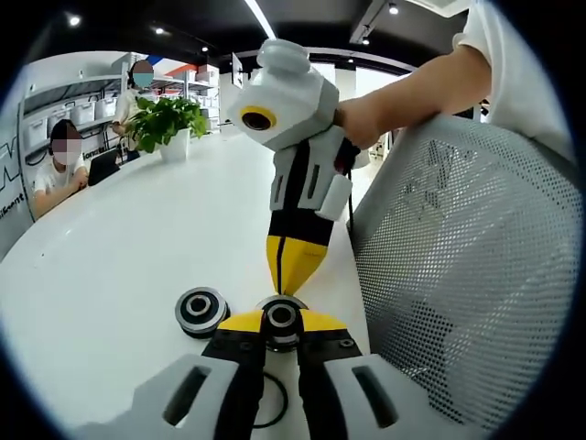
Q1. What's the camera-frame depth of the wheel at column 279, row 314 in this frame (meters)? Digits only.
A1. 0.127

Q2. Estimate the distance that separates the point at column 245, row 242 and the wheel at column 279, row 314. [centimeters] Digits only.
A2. 11.8

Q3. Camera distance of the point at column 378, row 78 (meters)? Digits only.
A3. 4.027

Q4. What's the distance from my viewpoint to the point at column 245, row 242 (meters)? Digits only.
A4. 0.228

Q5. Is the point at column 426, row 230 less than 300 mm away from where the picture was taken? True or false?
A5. True

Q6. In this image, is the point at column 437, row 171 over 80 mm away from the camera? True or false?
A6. True

